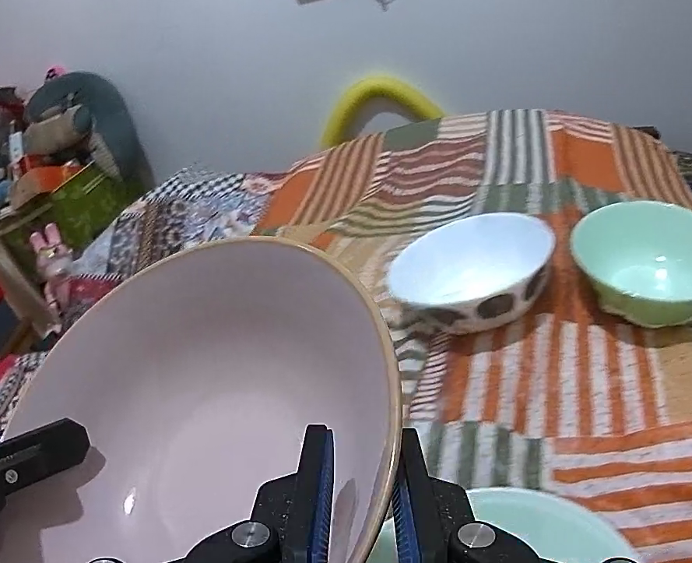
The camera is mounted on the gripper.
Query: Report the depth value at the spot at pixel (75, 542).
Result: Approx. 0.14 m
Query: Which is more close to camera, the spot at pixel (219, 149) or the spot at pixel (36, 480)?
Result: The spot at pixel (36, 480)
Query: I'm checking: the spot at pixel (382, 492) further than 0.053 m from the camera?
Result: Yes
